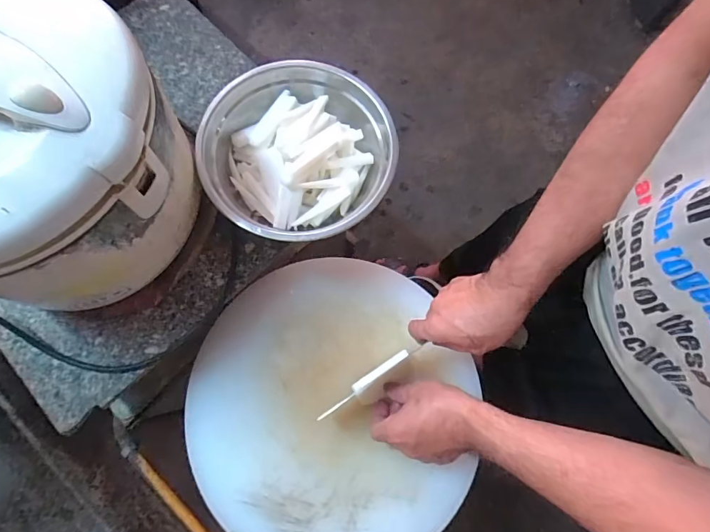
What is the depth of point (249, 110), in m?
0.495
